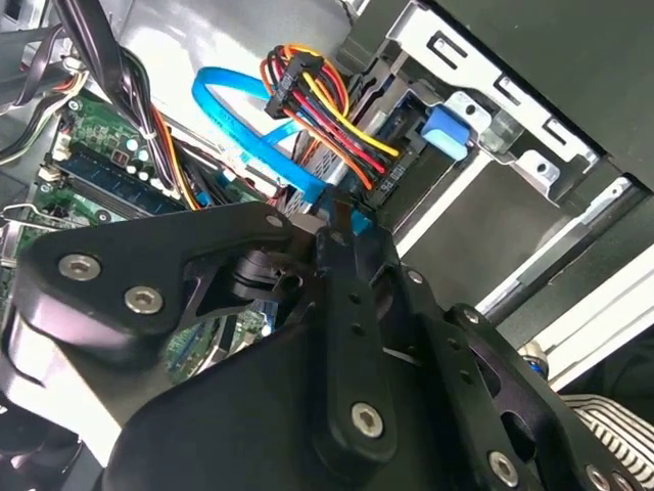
- Can you tell how far the spot at column 149, row 383 is from the camera?
A. 150 millimetres
B. 100 millimetres
C. 67 millimetres
- C
- Which would the camera see as farther away: the spot at column 447, row 146 or the spot at column 507, row 234?
A. the spot at column 507, row 234
B. the spot at column 447, row 146
- A
- How far from the camera would you say the spot at column 552, row 459 is?
A. 192 millimetres
B. 126 millimetres
C. 292 millimetres
D. 83 millimetres
- D
- Work out how far the spot at column 434, row 272 is from the camera's viewpoint.
A. 385 millimetres
B. 241 millimetres
- B
- If you measured straight from the spot at column 434, row 272 to the spot at column 507, row 234 with a ruler, what would you get?
A. 94 millimetres
B. 39 millimetres
C. 61 millimetres
D. 25 millimetres
- C
